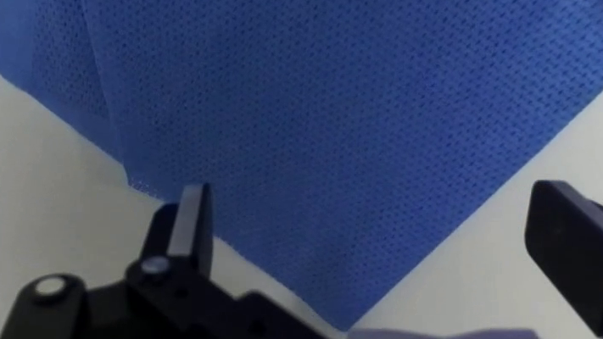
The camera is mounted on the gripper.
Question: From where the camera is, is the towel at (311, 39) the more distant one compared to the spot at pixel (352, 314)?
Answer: no

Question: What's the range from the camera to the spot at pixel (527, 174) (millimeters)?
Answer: about 262 millimeters

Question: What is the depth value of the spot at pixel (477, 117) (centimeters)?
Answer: about 25.1 centimeters

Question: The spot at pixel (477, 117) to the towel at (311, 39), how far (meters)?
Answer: about 0.077 meters

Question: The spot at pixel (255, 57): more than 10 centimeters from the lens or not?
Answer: yes

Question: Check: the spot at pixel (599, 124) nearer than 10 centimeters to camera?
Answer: no

